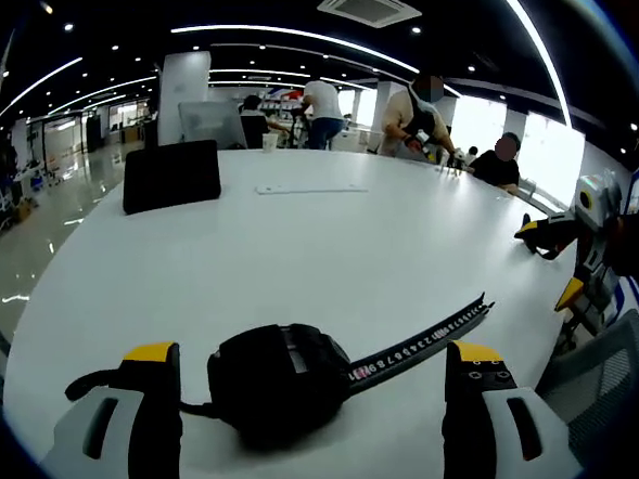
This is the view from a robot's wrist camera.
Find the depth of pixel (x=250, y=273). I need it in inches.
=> 11.0 in
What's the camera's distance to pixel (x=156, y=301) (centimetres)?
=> 20.9 cm
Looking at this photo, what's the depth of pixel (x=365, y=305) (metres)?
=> 0.255 m
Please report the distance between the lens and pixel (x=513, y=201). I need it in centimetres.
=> 104.4 cm
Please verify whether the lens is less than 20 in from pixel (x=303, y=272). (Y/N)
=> Y
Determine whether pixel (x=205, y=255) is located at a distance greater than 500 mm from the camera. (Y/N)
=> N
